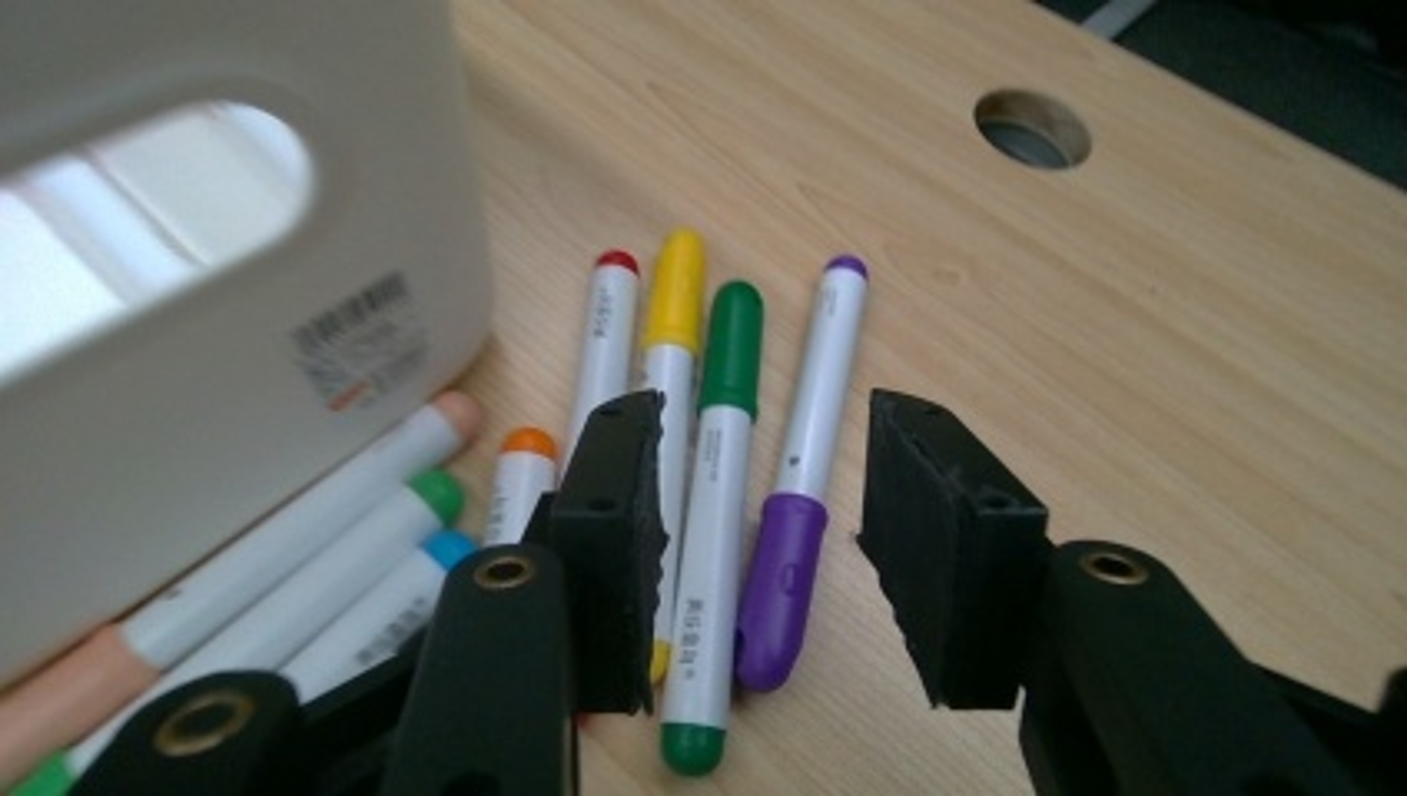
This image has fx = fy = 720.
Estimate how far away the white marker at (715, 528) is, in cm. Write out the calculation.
Real size ≈ 1.3 cm
Opposite edges: (689, 526), (742, 531)
Size in the image = √((742 − 689)² + (531 − 526)²) = 53 px
Distance from the camera = focal length × real size ÷ size in the image = 720 × 1.3 ÷ 53 = 17.7 cm
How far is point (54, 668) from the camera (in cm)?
14.6
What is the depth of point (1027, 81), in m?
0.308
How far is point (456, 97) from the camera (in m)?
0.135
